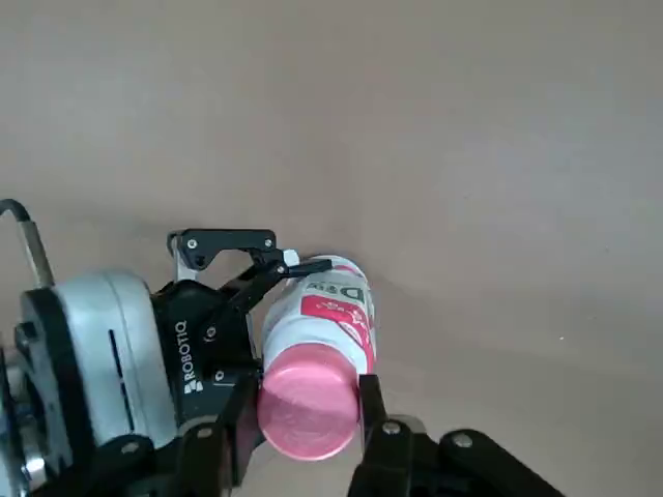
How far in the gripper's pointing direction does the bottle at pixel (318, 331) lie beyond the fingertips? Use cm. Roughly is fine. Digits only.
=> 2
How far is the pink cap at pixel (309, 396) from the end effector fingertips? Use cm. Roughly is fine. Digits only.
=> 1
